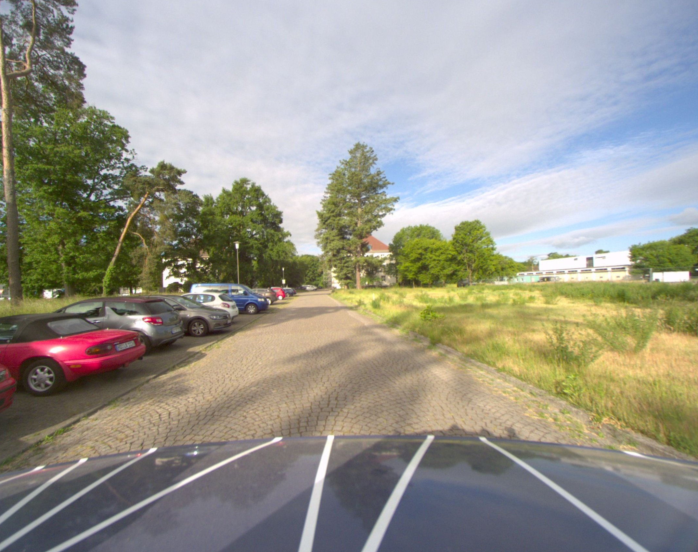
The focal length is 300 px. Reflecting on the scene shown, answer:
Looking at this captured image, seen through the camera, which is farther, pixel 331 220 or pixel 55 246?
pixel 331 220

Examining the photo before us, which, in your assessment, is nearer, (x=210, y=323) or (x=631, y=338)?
(x=631, y=338)

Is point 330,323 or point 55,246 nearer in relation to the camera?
point 330,323

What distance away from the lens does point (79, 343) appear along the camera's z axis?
15.7 feet

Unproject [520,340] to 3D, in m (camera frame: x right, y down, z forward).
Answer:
(4.58, 1.73, 8.17)

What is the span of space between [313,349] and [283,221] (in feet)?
217

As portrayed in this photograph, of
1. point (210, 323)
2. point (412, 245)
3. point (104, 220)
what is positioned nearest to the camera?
point (210, 323)

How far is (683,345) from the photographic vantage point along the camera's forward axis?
690cm

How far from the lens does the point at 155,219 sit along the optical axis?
40.4m

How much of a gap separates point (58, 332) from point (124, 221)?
50360 mm

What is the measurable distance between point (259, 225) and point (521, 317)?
5885 cm

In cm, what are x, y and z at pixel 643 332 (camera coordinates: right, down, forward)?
(550, 106, 586)

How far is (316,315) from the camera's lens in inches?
628

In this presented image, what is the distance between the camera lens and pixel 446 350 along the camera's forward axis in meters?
7.16

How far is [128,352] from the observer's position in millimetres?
5163

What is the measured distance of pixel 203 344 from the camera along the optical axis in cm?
907

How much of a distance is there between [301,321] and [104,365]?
9.31 meters

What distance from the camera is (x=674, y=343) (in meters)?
7.07

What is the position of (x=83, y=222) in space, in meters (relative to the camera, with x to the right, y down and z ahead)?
(-34.46, -6.97, 36.56)

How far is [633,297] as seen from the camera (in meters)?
14.9

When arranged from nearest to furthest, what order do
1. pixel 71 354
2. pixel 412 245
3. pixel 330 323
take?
pixel 71 354
pixel 330 323
pixel 412 245

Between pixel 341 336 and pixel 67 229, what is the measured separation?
42.2 metres

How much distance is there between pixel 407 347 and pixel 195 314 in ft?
23.2
